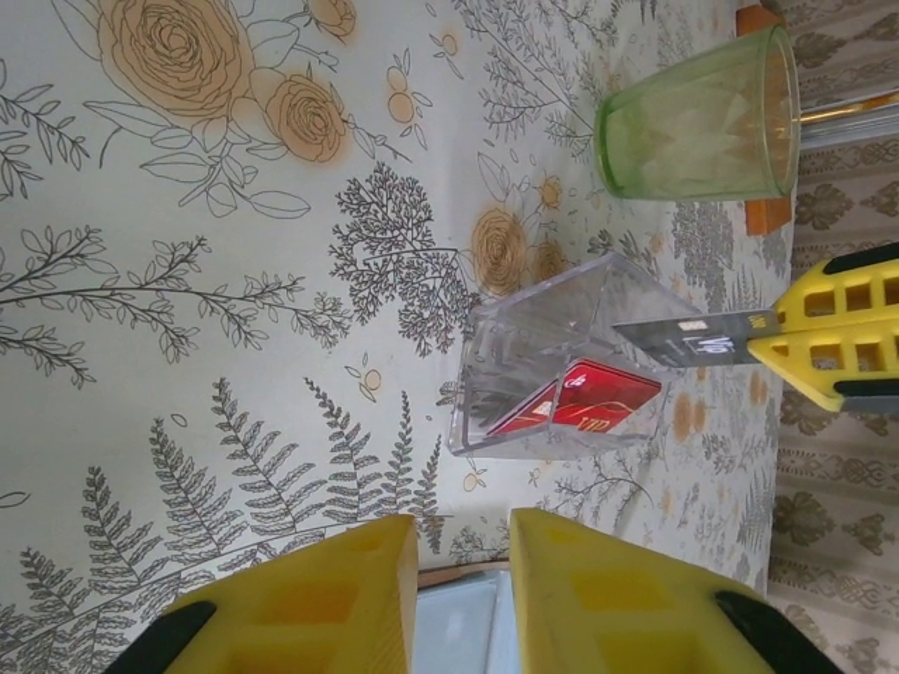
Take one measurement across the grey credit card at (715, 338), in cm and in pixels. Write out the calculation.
Physical span: about 5.1 cm
Edges: (637, 346), (771, 334)
Span in pixels = sqrt((771 - 637)^2 + (346 - 334)^2) = 135 px
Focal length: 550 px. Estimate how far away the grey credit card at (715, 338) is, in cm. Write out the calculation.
Depth = focal length * physical span / span in pixels = 550 * 5.1 / 135 = 20.8 cm
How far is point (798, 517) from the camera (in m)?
0.699
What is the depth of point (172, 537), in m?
0.148
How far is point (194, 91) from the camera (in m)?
0.149
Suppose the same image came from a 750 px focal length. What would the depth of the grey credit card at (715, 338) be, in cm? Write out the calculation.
Depth = focal length * physical span / span in pixels = 750 * 5.1 / 135 = 28.3 cm
